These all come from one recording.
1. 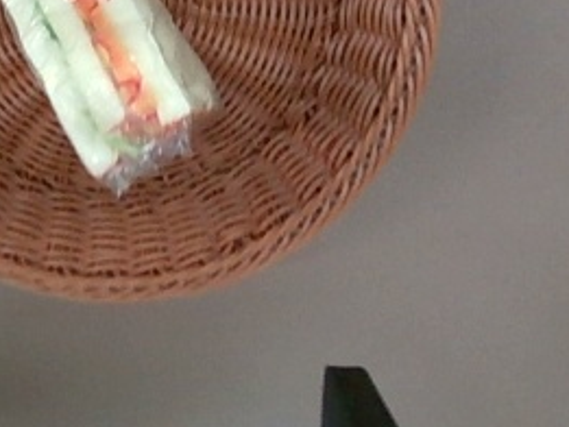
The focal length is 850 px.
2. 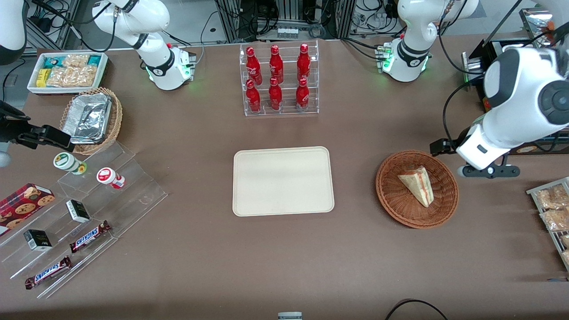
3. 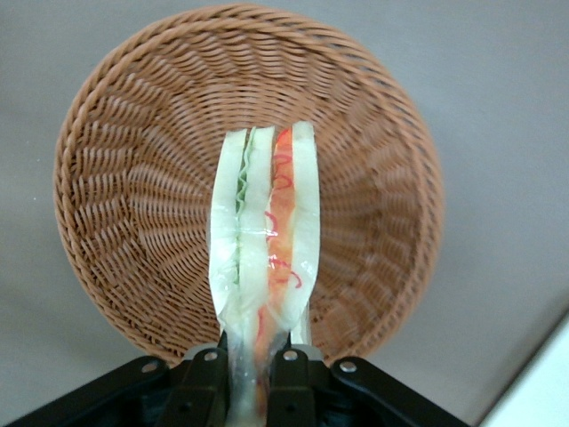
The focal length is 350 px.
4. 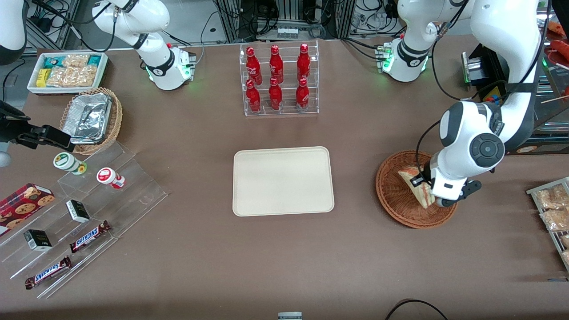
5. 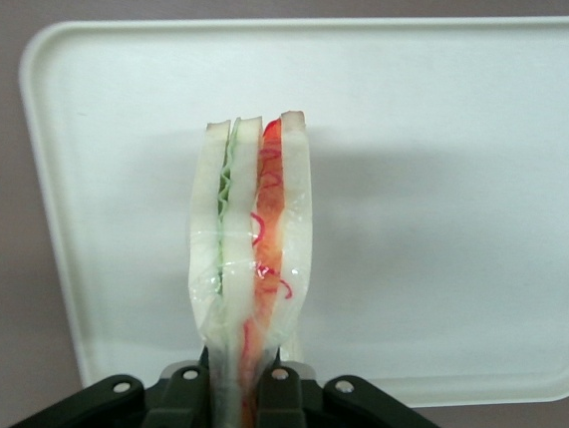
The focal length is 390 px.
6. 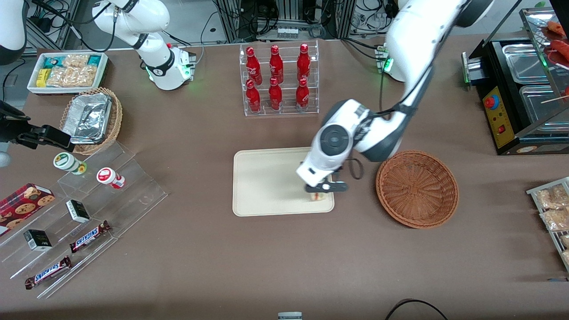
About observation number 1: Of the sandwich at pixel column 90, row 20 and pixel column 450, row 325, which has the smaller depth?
sandwich at pixel column 90, row 20
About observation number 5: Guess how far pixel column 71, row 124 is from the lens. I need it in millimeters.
229
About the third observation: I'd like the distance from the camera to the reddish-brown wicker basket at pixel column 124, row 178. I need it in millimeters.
298
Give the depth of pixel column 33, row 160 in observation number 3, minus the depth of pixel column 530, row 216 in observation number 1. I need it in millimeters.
-181
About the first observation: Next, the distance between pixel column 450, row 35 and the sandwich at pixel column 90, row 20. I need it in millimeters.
203
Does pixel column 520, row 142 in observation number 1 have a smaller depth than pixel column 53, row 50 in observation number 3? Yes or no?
No
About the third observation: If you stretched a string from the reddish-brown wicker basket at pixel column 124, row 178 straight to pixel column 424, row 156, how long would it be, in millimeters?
242
